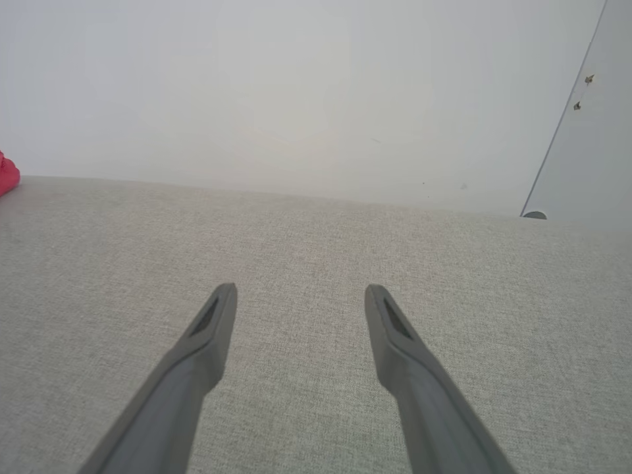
[request] Give the pixel coordinates of a pale wall. (Use "NOT_FOUND" if it's out of view.)
[reply] [270, 85]
[request] What distance is the point at [509, 220] from the camera at? (Unit: mm)
[reply] The camera sees the point at [509, 220] at a depth of 359 mm.
